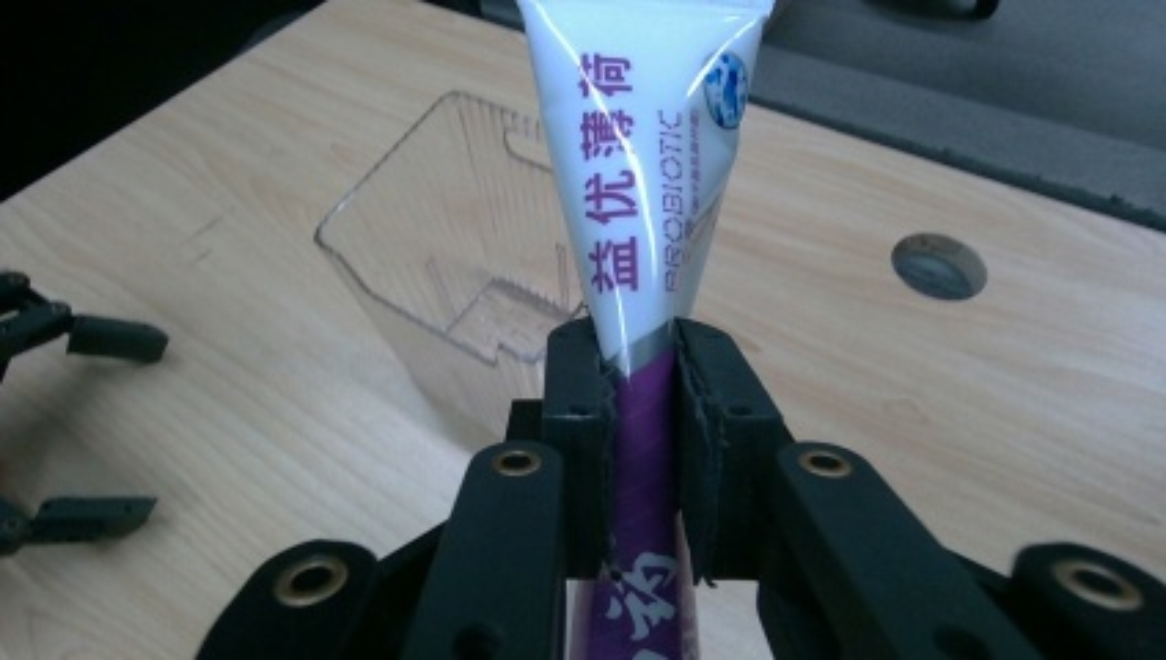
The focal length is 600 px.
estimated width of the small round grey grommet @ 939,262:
50 mm.
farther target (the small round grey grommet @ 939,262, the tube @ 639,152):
The small round grey grommet.
